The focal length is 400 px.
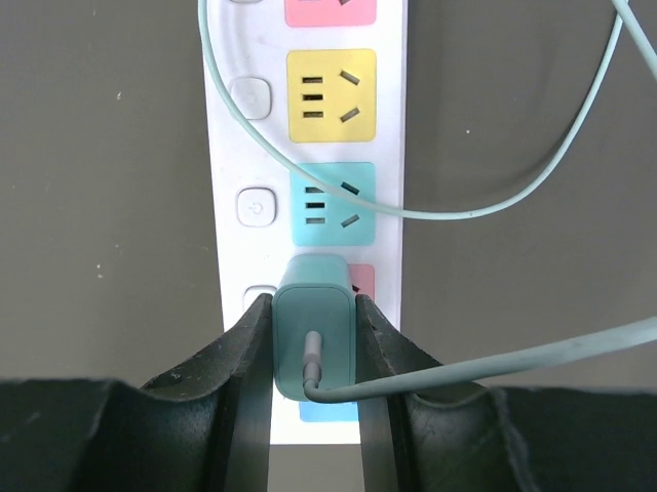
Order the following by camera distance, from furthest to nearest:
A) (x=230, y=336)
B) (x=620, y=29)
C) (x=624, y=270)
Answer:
(x=624, y=270), (x=620, y=29), (x=230, y=336)

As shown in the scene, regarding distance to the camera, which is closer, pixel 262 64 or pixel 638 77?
pixel 262 64

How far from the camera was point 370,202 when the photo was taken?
0.522ft

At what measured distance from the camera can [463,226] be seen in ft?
0.63

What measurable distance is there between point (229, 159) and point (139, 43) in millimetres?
73

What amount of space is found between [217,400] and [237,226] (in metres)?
0.10

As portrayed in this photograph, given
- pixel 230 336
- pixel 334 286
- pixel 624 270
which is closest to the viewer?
pixel 230 336

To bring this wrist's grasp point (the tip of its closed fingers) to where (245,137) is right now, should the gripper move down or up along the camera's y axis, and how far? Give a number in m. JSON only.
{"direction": "up", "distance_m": 0.063}

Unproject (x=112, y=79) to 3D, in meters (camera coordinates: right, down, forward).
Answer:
(-0.097, -0.076, 0.178)

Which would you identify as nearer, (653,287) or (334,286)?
(334,286)

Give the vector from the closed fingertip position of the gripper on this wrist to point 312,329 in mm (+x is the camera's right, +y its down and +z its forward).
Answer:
(-1, 5, -21)

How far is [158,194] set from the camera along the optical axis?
19.1 cm

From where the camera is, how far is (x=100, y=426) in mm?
38

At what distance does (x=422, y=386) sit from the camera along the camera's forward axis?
0.07 metres

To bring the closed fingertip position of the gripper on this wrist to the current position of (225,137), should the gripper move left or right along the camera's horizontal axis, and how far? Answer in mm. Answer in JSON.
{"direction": "left", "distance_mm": 36}

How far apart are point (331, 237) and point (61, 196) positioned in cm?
13.5

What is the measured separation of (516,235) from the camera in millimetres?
193

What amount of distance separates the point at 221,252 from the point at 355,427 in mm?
101

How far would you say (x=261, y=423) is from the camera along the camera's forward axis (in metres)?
0.11

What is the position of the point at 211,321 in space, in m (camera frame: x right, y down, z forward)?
(-0.060, 0.037, 0.206)

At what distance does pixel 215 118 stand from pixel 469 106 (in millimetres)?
111

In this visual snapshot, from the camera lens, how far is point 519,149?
0.18 meters

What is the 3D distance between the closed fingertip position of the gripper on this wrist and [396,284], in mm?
38

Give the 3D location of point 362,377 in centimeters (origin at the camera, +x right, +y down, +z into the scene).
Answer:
(1.0, 3.8, 11.8)

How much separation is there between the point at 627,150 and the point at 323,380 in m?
0.17

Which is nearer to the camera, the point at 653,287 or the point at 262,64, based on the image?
the point at 262,64

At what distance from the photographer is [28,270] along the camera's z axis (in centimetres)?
20.1
